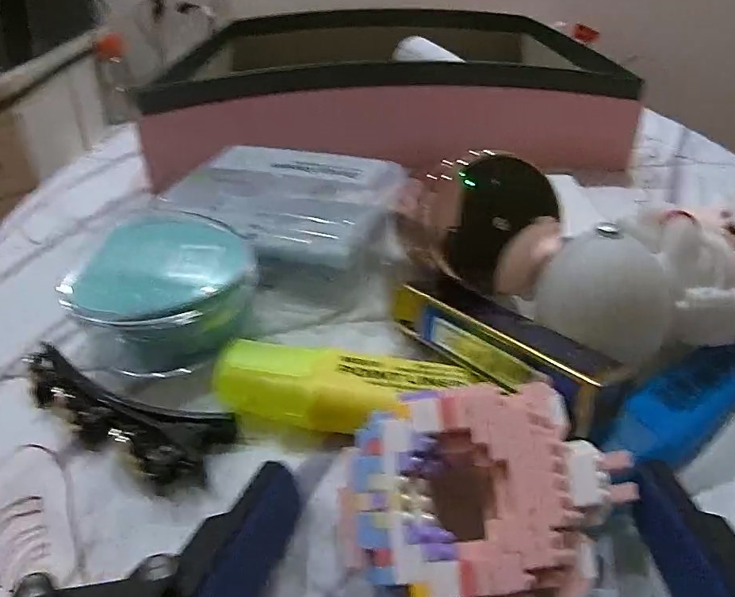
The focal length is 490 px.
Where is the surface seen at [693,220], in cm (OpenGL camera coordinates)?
(10.2, 2.7, -12.9)

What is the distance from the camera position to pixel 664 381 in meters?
0.126

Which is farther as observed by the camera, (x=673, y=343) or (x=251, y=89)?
(x=251, y=89)

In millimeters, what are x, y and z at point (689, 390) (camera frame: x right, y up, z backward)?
(95, -27, -121)

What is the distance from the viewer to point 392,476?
0.320 feet

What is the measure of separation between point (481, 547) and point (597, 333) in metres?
0.072

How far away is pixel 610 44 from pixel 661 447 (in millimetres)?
1562

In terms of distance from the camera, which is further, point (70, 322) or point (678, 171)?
point (678, 171)

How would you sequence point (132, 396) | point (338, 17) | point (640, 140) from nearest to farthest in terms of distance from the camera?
point (132, 396), point (640, 140), point (338, 17)

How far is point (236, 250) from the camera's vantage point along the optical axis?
0.516 feet

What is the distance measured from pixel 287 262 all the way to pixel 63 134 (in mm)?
1123

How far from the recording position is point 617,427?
0.113 m

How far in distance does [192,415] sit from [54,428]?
5.8 centimetres

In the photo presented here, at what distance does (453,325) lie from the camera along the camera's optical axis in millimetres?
142

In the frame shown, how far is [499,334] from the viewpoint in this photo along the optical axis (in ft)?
0.418

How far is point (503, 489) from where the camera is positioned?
0.091 m

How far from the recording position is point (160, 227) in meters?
0.166

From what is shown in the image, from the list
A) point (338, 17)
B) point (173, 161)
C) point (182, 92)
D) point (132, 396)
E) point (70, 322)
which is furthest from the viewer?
point (338, 17)

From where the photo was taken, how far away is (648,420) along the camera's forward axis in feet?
0.371

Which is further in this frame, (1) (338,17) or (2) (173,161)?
(1) (338,17)

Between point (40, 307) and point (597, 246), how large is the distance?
220mm

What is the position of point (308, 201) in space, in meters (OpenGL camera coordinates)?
(-0.023, 0.036, -0.180)

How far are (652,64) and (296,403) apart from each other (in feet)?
5.505
